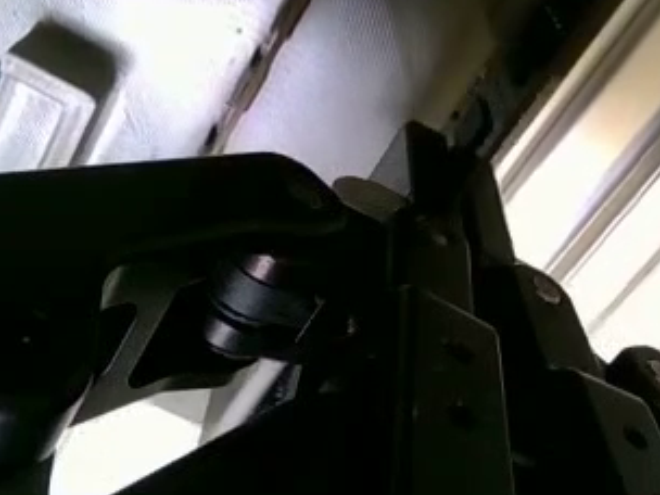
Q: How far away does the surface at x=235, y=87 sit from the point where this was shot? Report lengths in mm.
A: It's about 166 millimeters away.
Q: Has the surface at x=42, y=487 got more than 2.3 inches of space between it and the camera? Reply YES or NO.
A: YES
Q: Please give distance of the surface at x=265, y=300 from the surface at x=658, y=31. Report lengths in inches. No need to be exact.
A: I get 4 inches.
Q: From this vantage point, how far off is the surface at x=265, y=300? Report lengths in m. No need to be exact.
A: 0.11 meters, roughly.
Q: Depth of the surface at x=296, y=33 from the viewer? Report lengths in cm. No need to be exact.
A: It's about 16 centimeters away.
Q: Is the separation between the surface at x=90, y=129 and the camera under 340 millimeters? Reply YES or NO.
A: YES
